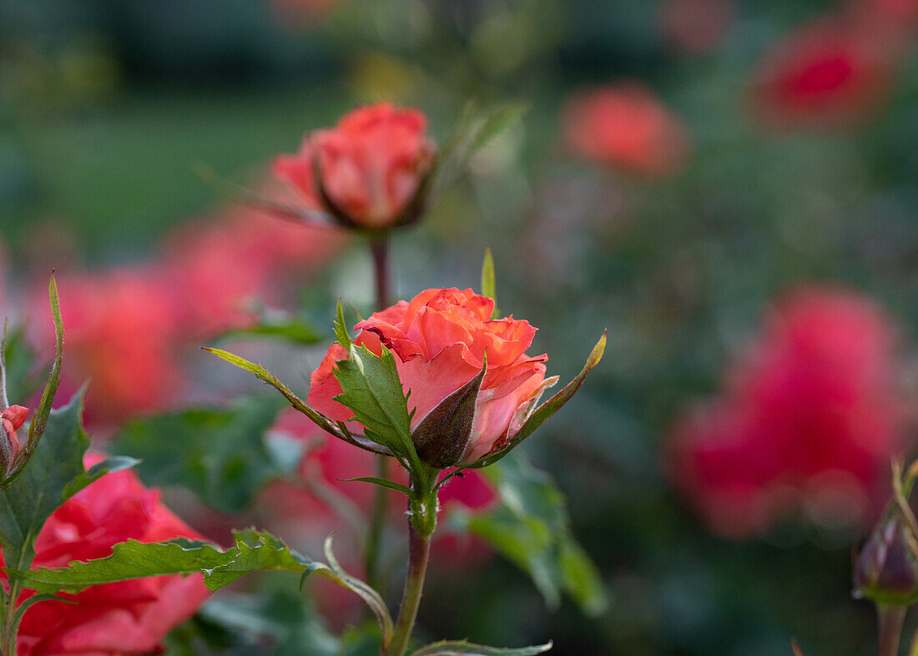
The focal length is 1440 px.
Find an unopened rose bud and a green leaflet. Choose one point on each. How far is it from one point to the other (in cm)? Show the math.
Unopened rose bud: pixel (365, 167), depth ≈ 37.6 cm
Green leaflet: pixel (208, 451), depth ≈ 37.9 cm
Offset across the image ≈ 8.5 cm
Depth offset = 37.9 - 37.6 = 0.3 cm
Straight-line distance = √(offset across the image² + depth offset²) = √(8.5² + 0.3²) = 8.5 cm
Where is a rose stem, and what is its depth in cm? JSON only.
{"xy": [381, 461], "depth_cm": 38.3}
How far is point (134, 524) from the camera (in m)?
0.324
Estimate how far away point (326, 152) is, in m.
0.383
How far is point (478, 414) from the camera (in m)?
0.288
